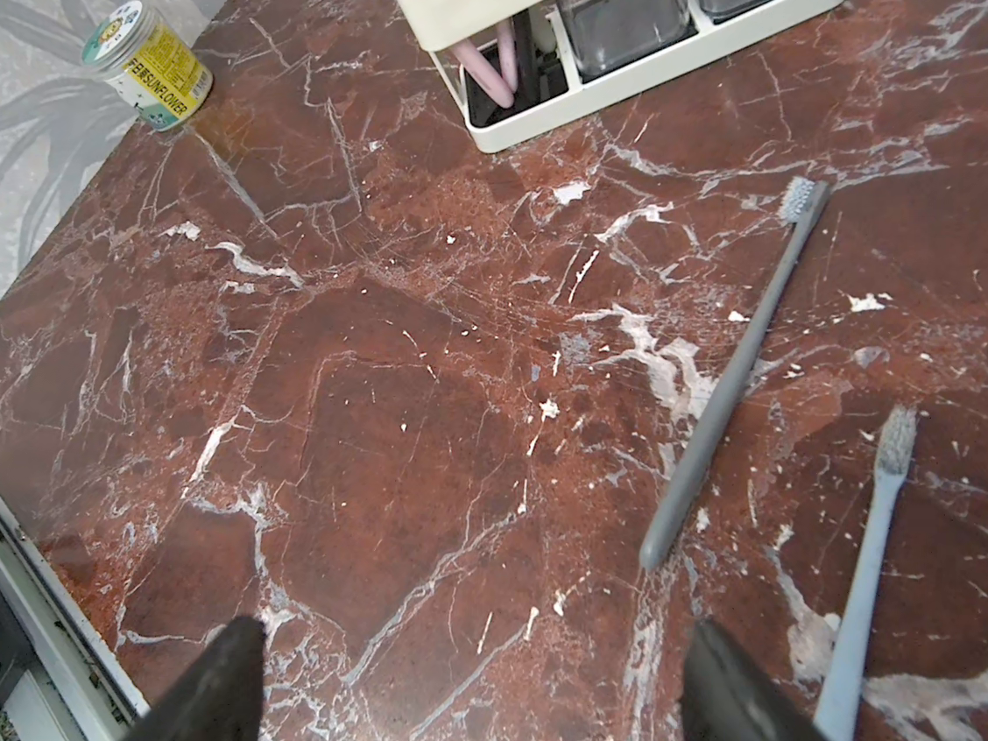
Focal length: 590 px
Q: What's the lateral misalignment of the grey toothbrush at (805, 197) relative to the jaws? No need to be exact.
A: right: 16 cm
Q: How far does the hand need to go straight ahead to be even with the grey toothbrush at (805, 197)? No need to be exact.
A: 21 cm
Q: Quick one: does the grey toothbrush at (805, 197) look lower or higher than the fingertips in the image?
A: higher
